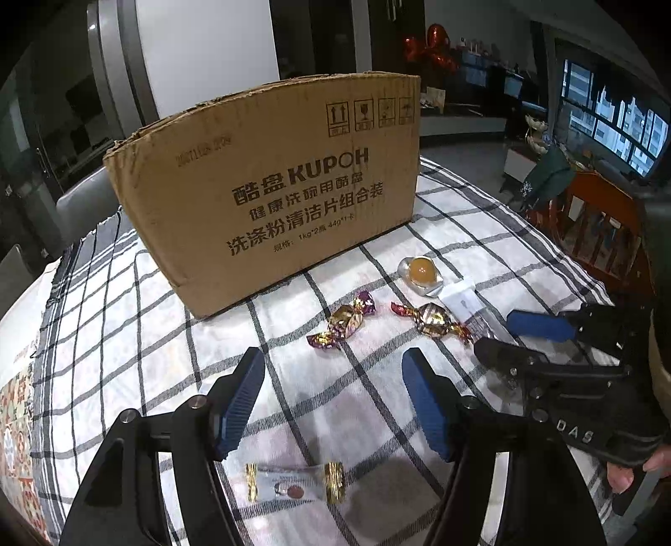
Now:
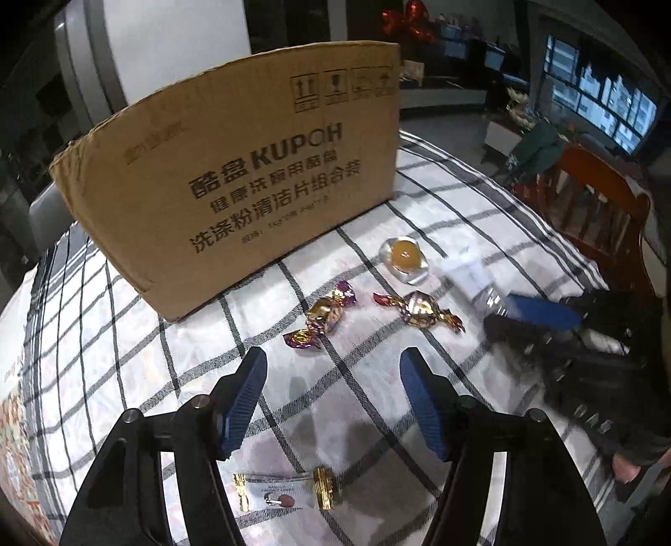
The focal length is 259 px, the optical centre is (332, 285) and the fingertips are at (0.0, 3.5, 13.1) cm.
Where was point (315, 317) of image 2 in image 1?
[337, 322]
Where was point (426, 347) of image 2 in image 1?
[437, 355]
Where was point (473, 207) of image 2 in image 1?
[486, 230]
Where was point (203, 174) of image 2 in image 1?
[245, 184]
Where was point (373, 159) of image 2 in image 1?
[395, 183]
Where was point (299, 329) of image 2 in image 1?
[321, 332]
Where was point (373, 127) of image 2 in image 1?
[395, 153]
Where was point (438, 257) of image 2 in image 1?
[451, 275]
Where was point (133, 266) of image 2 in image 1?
[172, 261]
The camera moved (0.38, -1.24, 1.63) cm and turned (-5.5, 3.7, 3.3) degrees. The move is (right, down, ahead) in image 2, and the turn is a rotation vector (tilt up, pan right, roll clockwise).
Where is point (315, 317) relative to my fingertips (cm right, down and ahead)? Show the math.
Match in image 1: (337, 322)
Lens distortion: small
With the camera's turn undone = (337, 322) rotated by (5.5, -3.7, -3.3) degrees = (322, 297)
Shift in y = 297 − 317 = -20 px
Pixels from centre = 297 − 285 = 12 px
Depth = (focal length × move down − pixels from centre × move ahead) / shift = (259 × (-1.24) − 12 × 1.63) / (-20) = (-321.16 − 19.56) / (-20) = -340.72 / (-20) = 17.0 cm
Right of the camera = (x − centre x) × depth / focal length = (315 − 332) × 17.0 / 259 = -1.1 cm
Down from the camera = (y − centre y) × depth / focal length = (317 − 285) × 17.0 / 259 = 2.1 cm
Offset = (right, down, depth) − fingertips = (-1.1, 2.1, 17.0) − (0.0, 3.5, 13.1) = (-1.1, -1.4, 3.9) cm
If I closed now, would that point be between the fingertips? no
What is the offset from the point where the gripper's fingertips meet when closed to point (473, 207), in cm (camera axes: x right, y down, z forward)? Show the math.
Match in image 1: (486, 230)
Lens distortion: too large to triangulate
Estimated depth ≈ 24.0 cm
Right of the camera ≈ 15.2 cm
Down from the camera ≈ -8.5 cm
Offset = (right, down, depth) − fingertips = (15.2, -8.5, 24.0) − (0.0, 3.5, 13.1) = (15.2, -12.0, 10.9) cm
If I closed now, would that point be between the fingertips? no
